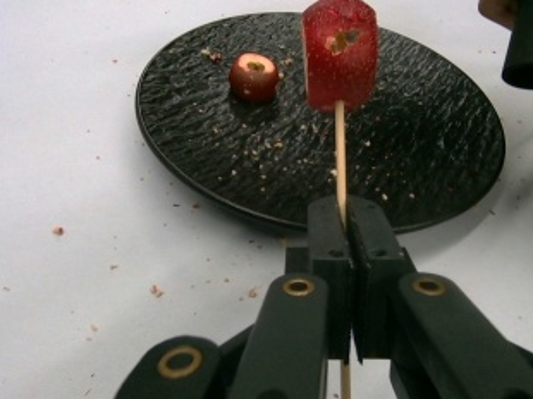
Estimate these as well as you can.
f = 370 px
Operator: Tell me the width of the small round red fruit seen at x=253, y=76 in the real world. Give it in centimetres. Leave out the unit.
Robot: 2.8
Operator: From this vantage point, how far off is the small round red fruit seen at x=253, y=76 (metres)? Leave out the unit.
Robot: 0.215
